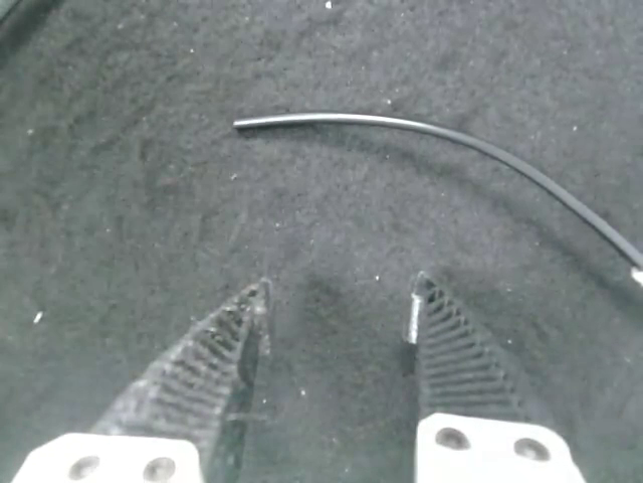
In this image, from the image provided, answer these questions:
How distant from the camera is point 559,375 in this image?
5.61 inches

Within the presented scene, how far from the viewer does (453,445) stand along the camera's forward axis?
78mm

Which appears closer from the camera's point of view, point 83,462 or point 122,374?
point 83,462

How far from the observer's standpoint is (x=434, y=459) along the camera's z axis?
7.2 cm

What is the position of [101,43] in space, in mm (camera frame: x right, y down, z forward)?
(-63, -56, 135)

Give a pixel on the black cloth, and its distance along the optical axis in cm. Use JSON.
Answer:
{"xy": [122, 151], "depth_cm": 13.6}

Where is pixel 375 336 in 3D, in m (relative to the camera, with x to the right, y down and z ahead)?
(0.018, 0.031, 0.140)

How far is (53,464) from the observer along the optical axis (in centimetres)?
7.1

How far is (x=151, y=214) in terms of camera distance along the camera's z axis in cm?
13.7

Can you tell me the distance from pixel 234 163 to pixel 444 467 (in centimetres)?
9.8

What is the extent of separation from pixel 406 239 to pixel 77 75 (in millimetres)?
109

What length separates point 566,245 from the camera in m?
0.142

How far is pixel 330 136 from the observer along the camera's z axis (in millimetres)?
138

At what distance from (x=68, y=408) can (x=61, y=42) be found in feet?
0.355

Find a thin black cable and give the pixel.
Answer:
(402,123)

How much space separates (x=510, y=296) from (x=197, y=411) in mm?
101

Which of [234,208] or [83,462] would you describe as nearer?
[83,462]

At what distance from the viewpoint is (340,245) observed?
139mm

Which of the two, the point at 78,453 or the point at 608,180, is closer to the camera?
the point at 78,453
